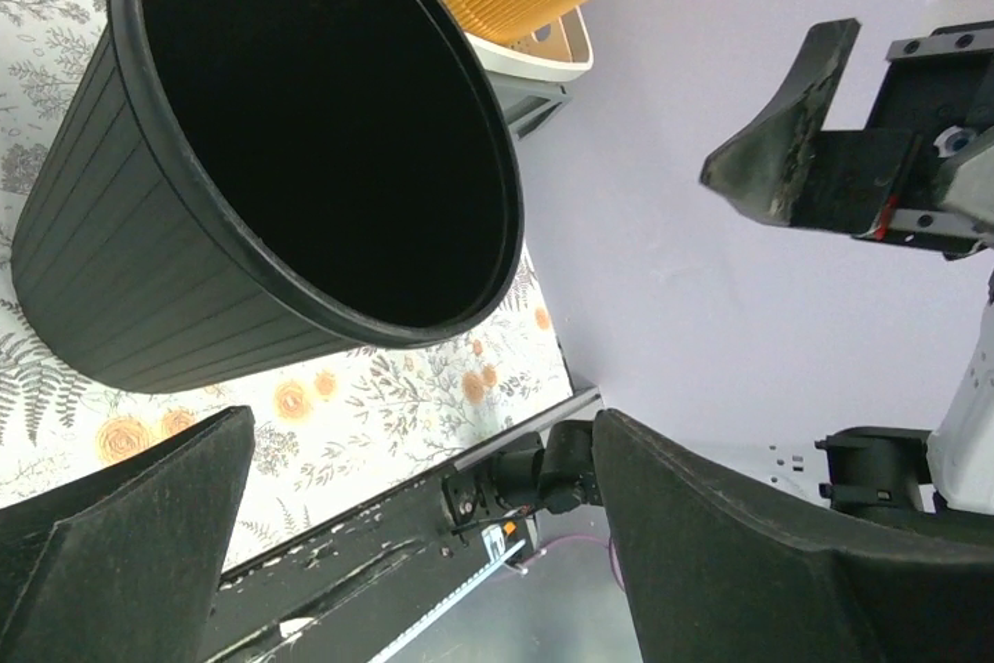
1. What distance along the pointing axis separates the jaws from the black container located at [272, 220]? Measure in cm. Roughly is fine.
31 cm from the fingertips.
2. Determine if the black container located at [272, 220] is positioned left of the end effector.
Yes
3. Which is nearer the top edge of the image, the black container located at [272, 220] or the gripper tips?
The black container located at [272, 220] is closer to the top edge than the gripper tips.
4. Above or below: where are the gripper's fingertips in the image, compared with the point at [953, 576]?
The gripper's fingertips appear above the point at [953, 576] in the image.
